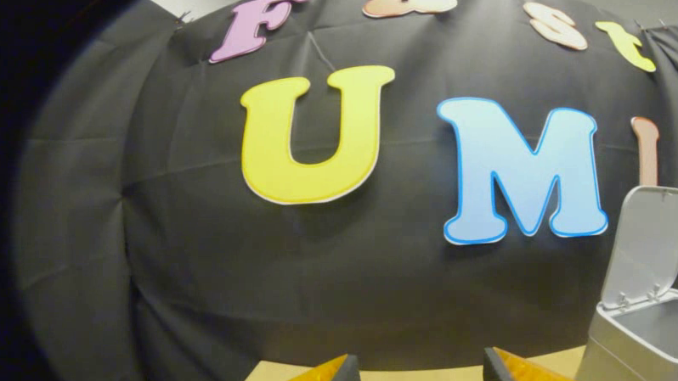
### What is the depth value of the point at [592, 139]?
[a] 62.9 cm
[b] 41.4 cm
[b]

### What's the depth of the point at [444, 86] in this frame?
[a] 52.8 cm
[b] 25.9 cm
[a]

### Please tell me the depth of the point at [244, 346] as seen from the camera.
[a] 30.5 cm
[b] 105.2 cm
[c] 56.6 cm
[c]

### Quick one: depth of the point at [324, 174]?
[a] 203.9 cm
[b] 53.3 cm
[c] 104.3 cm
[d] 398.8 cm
[b]

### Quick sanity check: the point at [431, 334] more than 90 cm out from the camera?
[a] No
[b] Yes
[a]

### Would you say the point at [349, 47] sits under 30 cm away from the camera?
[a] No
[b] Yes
[a]

